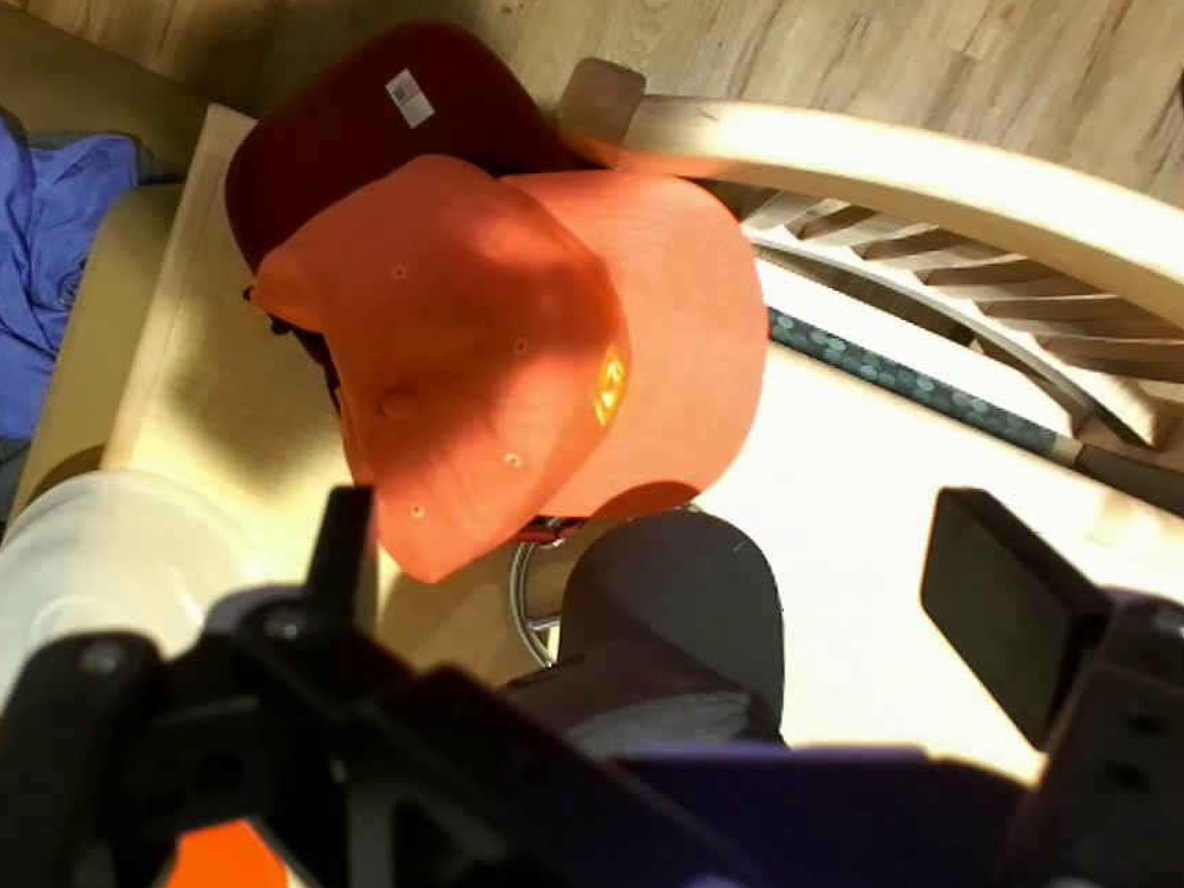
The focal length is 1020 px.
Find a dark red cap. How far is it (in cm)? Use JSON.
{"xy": [382, 115], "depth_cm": 52.9}
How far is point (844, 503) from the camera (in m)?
0.546
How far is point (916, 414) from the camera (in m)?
0.535
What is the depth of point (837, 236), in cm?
66.3
